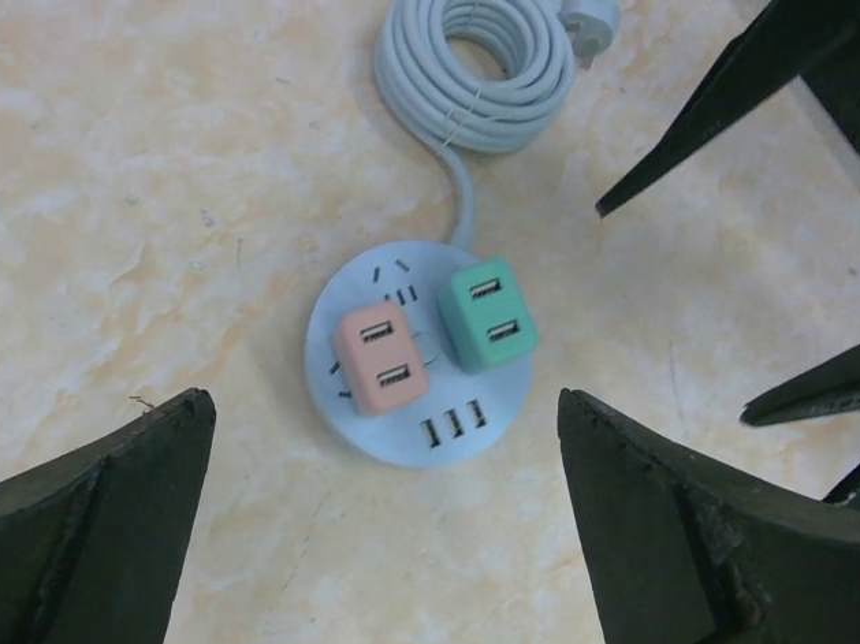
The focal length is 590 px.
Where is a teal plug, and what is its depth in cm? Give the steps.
Pixel: (488, 322)
Endpoints: (466, 268), (504, 363)
Size in the image = √((504 − 466)² + (363 − 268)²) = 102 px
True size ≈ 4.0 cm
Depth = focal length × true size ÷ size in the image = 590 × 4.0 ÷ 102 = 23.1 cm
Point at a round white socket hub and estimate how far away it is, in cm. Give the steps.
Pixel: (469, 406)
Endpoints: (354, 259), (468, 457)
Size in the image = √((468 − 354)² + (457 − 259)²) = 228 px
True size ≈ 10.6 cm
Depth = focal length × true size ÷ size in the image = 590 × 10.6 ÷ 228 = 27.4 cm
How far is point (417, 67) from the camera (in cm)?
30.7
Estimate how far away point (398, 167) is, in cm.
32.6
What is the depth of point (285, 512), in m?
0.277
